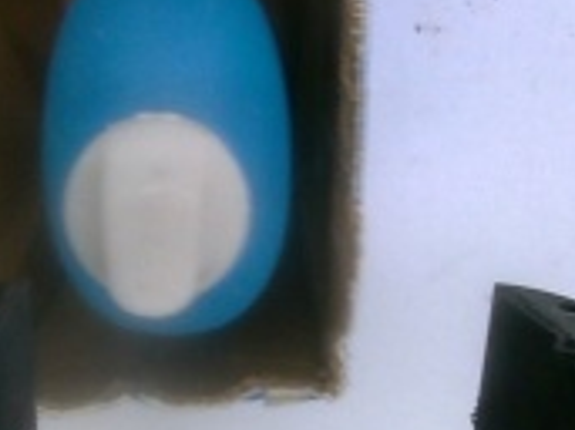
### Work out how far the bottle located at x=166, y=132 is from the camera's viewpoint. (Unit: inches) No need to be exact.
Around 6 inches.

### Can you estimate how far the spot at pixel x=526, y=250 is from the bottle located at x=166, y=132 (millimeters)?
Straight line: 236 millimeters.

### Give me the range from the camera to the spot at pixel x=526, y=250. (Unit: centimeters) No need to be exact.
It's 34 centimeters away.

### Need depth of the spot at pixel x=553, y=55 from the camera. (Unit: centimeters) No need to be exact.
Estimated at 33 centimeters.

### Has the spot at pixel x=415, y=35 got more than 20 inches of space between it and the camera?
No

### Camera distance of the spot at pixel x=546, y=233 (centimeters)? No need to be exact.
34 centimeters or so.

